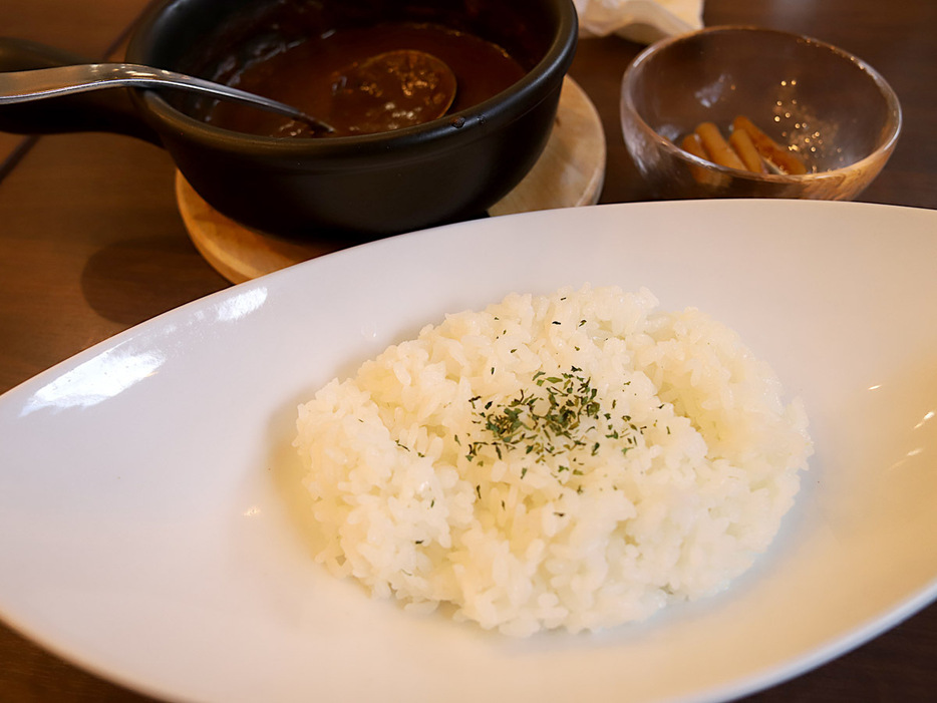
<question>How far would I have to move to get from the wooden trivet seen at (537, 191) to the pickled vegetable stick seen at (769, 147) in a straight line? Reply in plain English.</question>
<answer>Close to 0.089 m.</answer>
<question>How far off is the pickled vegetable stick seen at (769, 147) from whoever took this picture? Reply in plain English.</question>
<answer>Looks like 0.359 m.</answer>
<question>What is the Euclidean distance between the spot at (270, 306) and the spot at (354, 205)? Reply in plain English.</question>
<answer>About 0.042 m apart.</answer>
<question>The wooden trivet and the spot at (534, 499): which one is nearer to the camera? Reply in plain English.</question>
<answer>It's the spot at (534, 499).</answer>
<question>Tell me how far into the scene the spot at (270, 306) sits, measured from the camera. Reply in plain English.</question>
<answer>Around 0.286 m.</answer>
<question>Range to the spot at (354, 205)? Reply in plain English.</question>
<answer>Its depth is about 0.299 m.</answer>
